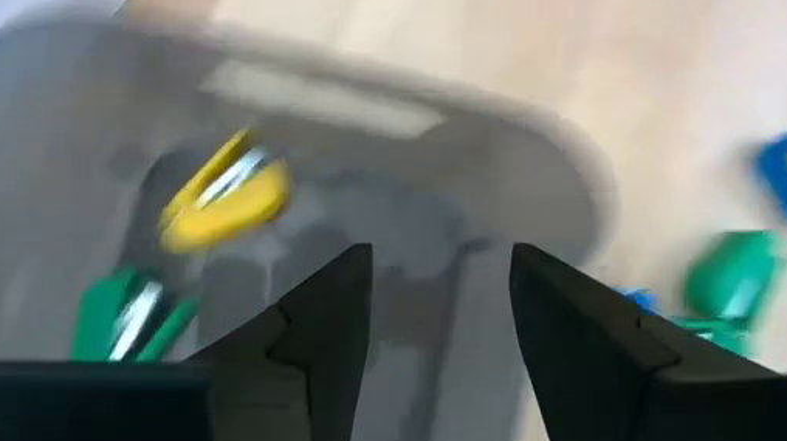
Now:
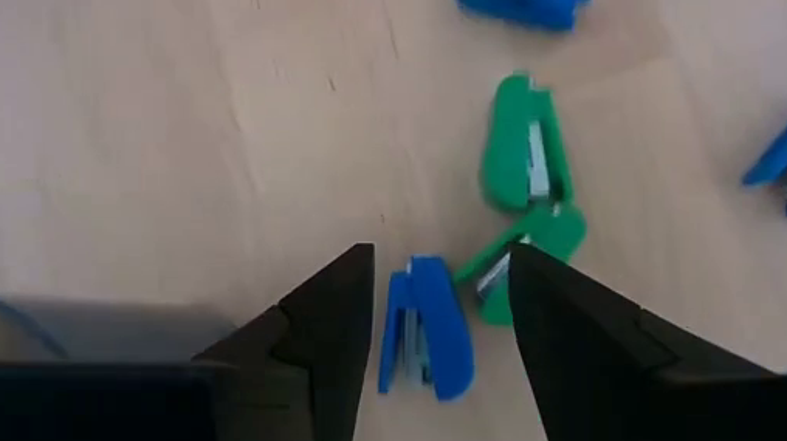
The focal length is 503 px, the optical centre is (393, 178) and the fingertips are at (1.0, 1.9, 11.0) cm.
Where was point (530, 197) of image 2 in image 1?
[722, 313]
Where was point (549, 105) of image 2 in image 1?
[772, 269]
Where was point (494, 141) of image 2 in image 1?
[715, 262]
